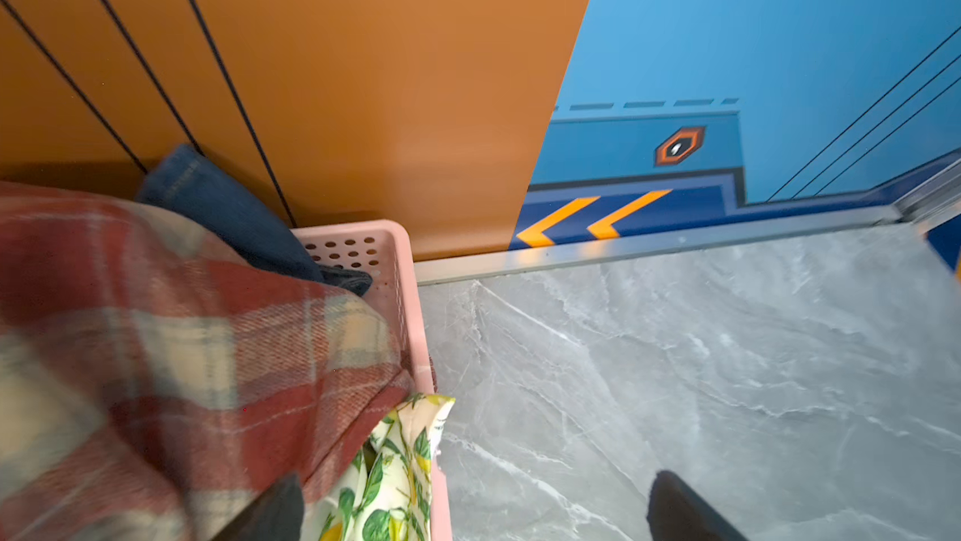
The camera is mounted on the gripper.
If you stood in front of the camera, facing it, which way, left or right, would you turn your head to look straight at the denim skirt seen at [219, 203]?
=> Right.
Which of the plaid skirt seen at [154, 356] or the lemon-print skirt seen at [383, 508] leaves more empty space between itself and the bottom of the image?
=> The plaid skirt.
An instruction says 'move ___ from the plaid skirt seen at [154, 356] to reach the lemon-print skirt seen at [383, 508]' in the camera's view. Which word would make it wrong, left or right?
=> Left.
